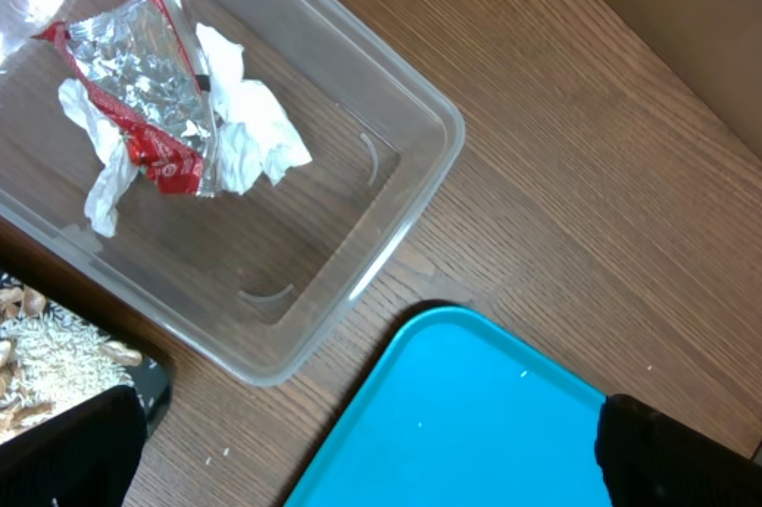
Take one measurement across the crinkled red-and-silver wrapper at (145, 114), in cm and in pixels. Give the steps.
Actual size ~ 10.6 cm
Edge pixels: (109, 11), (172, 192)
Size in the image = sqrt((172 - 109)**2 + (192 - 11)**2) = 192 px
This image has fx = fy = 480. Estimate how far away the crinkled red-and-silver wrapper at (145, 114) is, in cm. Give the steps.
Depth = focal length * actual size / size in the image = 480 * 10.6 / 192 = 26.5 cm
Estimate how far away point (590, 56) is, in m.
0.384
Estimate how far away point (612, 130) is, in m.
0.387
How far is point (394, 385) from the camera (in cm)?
35.6
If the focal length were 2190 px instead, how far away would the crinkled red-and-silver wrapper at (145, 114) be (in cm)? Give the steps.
Depth = focal length * actual size / size in the image = 2190 * 10.6 / 192 = 120.9 cm
